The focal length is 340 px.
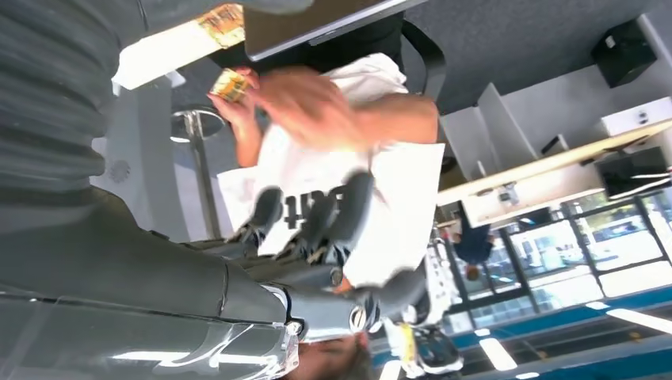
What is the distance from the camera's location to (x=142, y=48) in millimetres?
483

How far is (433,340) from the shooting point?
5.929ft
